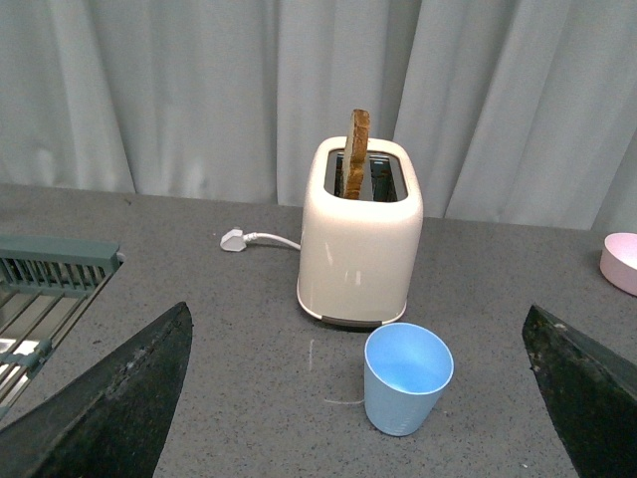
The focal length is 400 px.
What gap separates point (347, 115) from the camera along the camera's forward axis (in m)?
0.636

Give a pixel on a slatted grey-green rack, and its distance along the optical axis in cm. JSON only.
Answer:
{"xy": [41, 290], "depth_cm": 58.7}

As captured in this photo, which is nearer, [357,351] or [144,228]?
[357,351]

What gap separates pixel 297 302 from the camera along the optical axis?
517 millimetres

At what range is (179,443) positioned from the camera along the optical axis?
354mm

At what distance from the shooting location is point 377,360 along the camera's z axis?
0.383 m

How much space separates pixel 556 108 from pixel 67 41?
0.753 metres

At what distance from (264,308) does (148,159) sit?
1.305 ft

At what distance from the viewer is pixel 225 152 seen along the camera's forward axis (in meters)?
0.696

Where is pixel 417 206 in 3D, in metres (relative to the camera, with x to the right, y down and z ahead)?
(0.104, -0.040, 0.414)

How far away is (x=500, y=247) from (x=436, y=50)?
1.065ft

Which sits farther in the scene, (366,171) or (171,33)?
(171,33)

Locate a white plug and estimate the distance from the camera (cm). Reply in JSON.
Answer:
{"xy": [232, 240], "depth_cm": 59.8}

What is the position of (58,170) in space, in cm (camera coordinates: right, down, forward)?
(-49.0, -14.0, 74.3)

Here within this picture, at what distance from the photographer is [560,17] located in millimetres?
529

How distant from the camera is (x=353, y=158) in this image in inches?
15.67

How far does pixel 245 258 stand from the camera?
590 mm

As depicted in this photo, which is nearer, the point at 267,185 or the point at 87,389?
the point at 87,389

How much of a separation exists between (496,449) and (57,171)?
82.7cm
